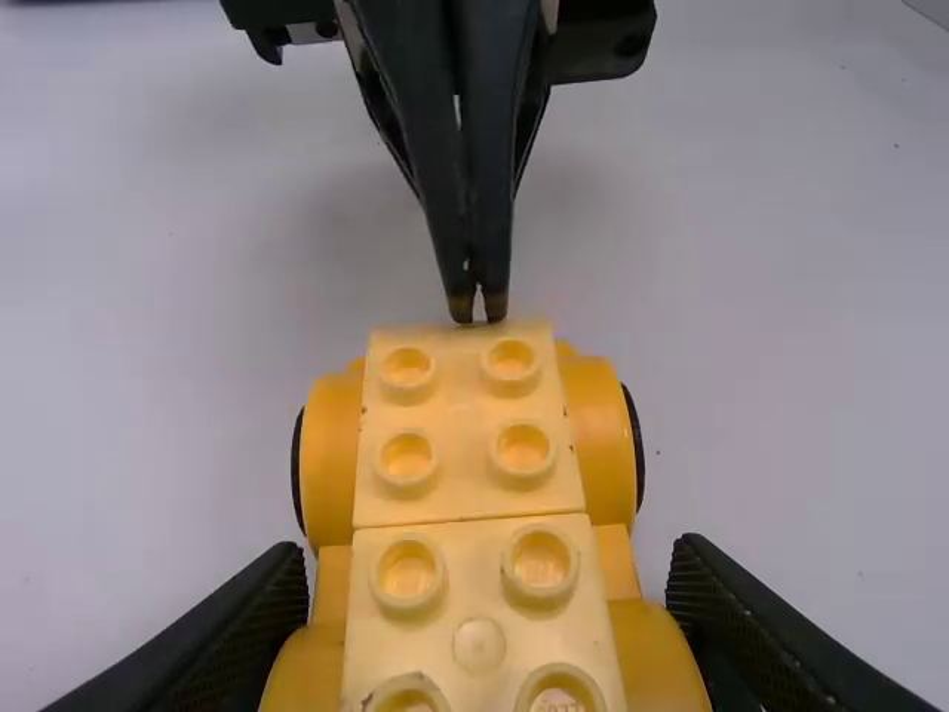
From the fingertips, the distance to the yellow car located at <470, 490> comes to 0.9 inches.
